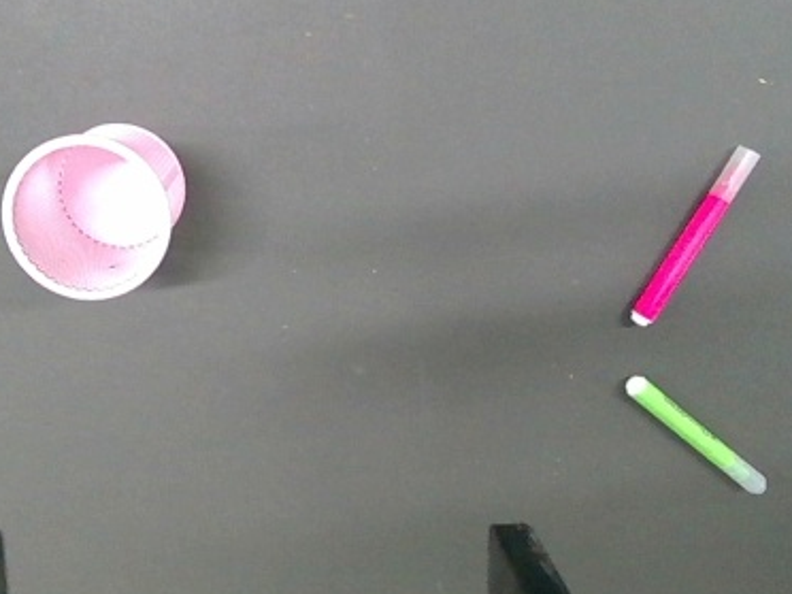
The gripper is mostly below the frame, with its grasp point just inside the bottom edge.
Pointing the fingers straight at the pink cup calls for a shift of 0.124 m left and 0.076 m up.
The forward distance from the fingertips along the gripper's pointing direction to the pink cup is 0.373 m.
